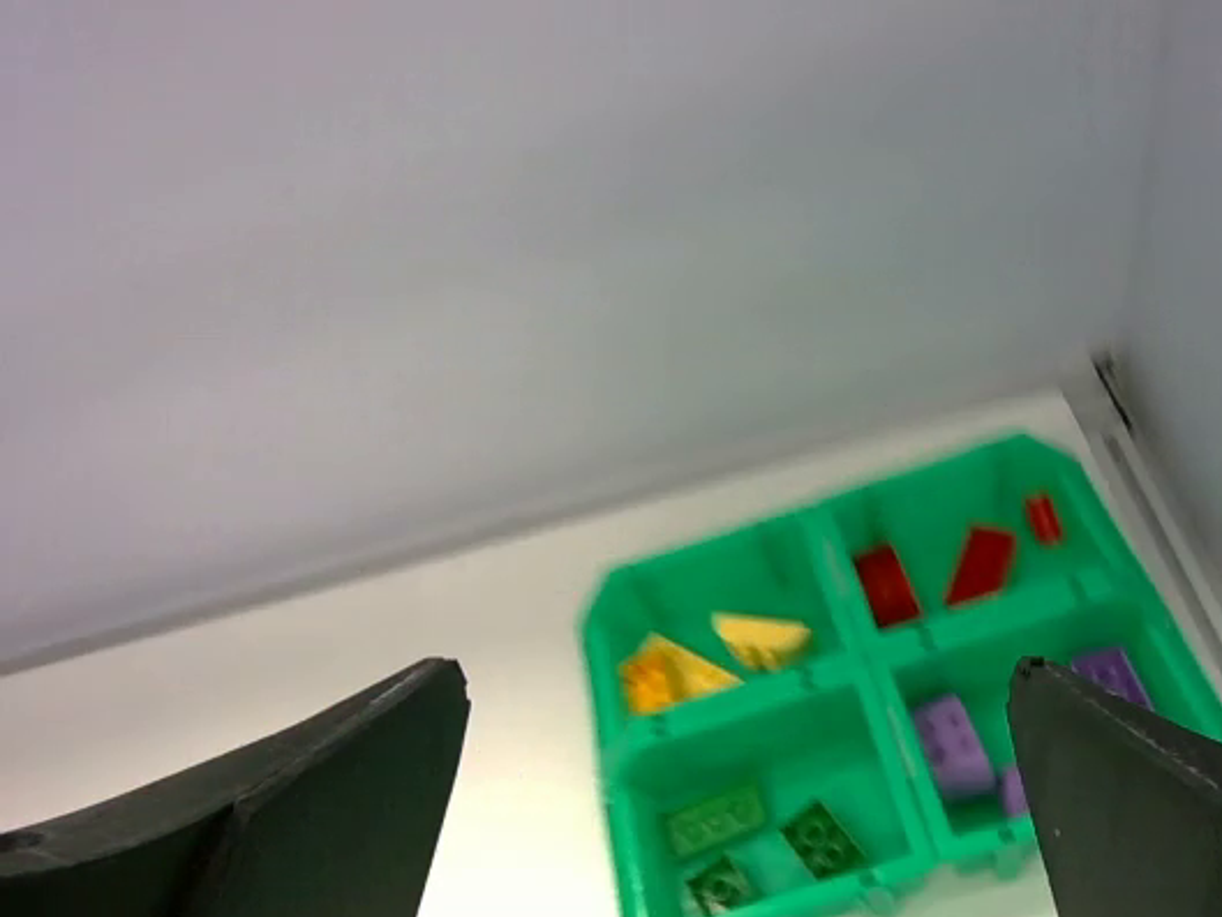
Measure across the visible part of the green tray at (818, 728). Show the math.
Physical size ≈ 34.3 cm
Edge pixels: (603, 793), (1163, 604)
Size in the image = √((1163 - 603)² + (793 - 604)²) = 591 px
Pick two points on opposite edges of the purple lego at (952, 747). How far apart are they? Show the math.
Physical size ≈ 5.6 cm
Edge pixels: (933, 700), (971, 794)
Size in the image = √((971 - 933)² + (794 - 700)²) = 101 px
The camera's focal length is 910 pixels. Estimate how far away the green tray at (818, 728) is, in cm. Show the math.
Depth = focal length × physical size / size in the image = 910 × 34.3 / 591 = 52.8 cm
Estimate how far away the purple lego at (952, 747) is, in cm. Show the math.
Depth = focal length × physical size / size in the image = 910 × 5.6 / 101 = 50.5 cm
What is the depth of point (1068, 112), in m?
0.530
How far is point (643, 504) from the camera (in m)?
0.716
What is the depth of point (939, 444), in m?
0.692
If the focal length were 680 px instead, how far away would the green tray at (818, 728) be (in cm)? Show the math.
Depth = focal length × physical size / size in the image = 680 × 34.3 / 591 = 39.5 cm
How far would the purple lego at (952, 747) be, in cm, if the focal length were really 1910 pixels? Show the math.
Depth = focal length × physical size / size in the image = 1910 × 5.6 / 101 = 105.9 cm
